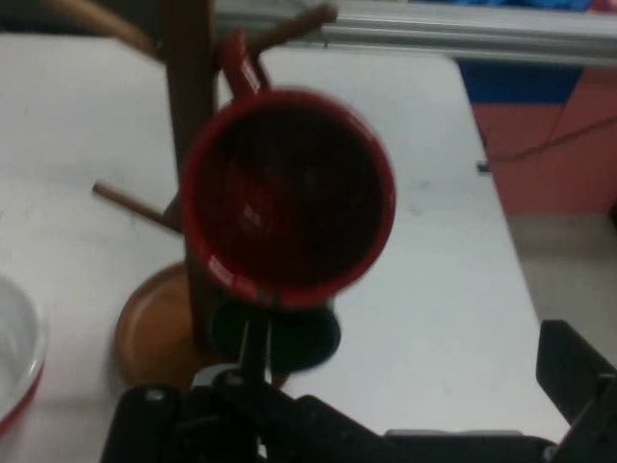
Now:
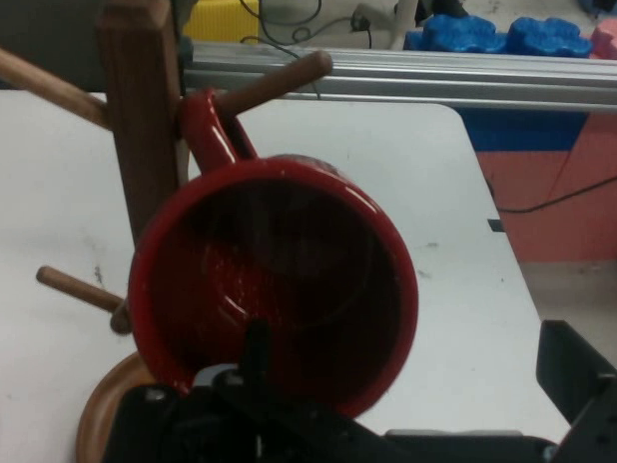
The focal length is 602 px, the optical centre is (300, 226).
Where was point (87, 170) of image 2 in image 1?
[112, 110]
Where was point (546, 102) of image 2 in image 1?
[543, 55]
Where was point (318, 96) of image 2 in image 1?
[326, 45]
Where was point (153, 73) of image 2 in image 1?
[200, 18]
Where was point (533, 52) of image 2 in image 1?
[533, 6]
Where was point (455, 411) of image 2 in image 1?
[439, 323]
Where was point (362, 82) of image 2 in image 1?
[368, 33]
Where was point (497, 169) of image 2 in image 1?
[495, 120]
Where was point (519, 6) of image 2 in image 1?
out of view
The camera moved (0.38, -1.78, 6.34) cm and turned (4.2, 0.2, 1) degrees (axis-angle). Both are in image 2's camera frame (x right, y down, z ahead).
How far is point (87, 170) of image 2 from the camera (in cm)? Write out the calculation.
Same point in image 1: (112, 110)
Lens distortion: small
Without the rotation = (112, 110) rotated by (-4.2, -0.2, -1) degrees = (110, 158)
Disparity in x = 110 - 87 = 23 px
Pixels from centre = 110 - 300 = -190 px
Depth = (focal length · move right - pixels from centre · move ahead) / disparity = (602 · 0.38 - (-190) · 6.34) / 23 = (228.76 - (-1204.6)) / 23 = 1433.36 / 23 = 62.3 cm
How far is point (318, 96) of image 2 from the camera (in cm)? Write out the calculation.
Same point in image 1: (326, 45)
Lens distortion: small
Without the rotation = (326, 45) rotated by (-4.2, -0.2, -1) degrees = (321, 92)
Disparity in y = 92 - 96 = -4 px, too small to triangulate
Estimated depth ≈ 89.3 cm
